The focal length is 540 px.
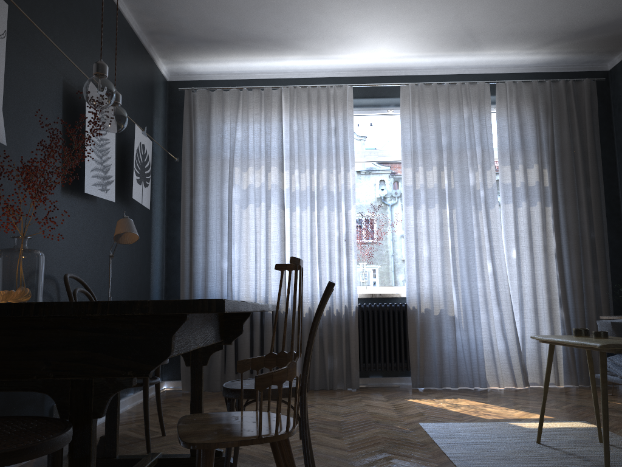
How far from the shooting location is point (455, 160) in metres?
4.96

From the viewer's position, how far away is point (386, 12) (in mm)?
4224

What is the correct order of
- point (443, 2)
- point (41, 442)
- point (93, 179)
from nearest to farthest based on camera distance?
point (41, 442)
point (93, 179)
point (443, 2)

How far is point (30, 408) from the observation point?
268cm

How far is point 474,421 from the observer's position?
3305 millimetres

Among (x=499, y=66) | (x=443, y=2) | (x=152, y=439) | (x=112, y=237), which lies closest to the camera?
(x=152, y=439)

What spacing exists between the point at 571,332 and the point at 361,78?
9.94 feet

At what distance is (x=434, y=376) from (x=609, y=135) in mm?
2850

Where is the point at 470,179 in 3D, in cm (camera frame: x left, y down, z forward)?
(-146, -58, 492)

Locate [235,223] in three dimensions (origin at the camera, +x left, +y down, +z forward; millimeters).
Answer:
(690, -171, 4953)

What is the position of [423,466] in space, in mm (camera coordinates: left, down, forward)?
(-501, 995, 2396)

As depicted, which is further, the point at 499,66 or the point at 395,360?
the point at 499,66

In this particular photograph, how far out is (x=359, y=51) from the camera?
4867mm

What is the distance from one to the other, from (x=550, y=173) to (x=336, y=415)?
2990 millimetres

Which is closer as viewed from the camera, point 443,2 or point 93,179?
point 93,179

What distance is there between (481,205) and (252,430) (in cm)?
394

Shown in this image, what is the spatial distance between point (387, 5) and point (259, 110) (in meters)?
1.53

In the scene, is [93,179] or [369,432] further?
[93,179]

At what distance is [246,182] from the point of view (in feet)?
16.3

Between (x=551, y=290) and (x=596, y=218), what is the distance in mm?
772

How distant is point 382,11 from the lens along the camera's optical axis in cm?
421

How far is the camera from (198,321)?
6.55 feet

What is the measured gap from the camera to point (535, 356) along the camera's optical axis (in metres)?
4.73
